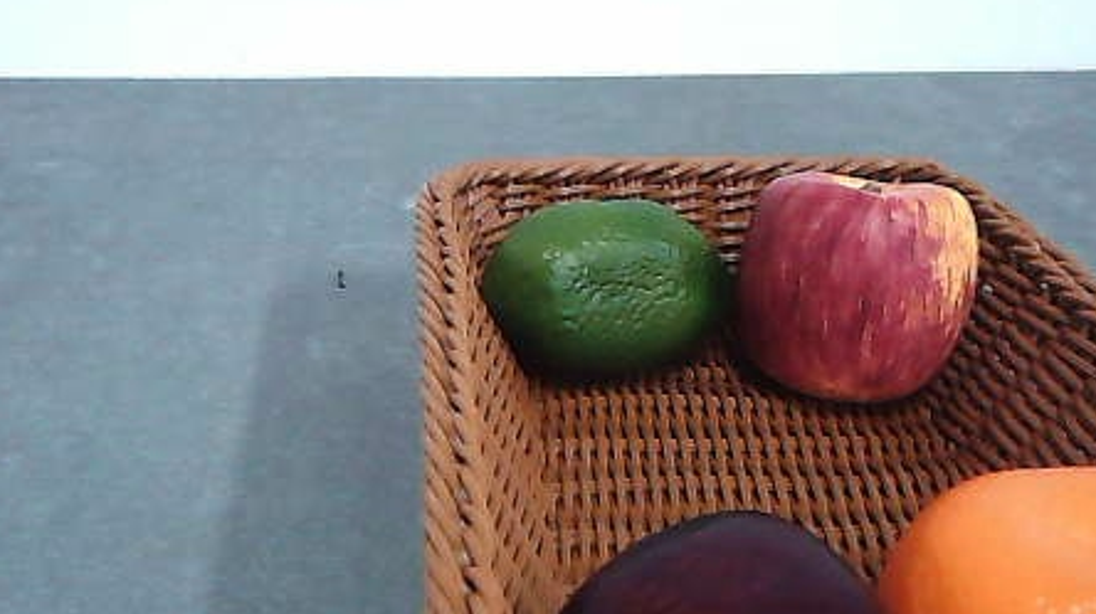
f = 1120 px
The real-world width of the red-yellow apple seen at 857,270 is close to 7 cm.
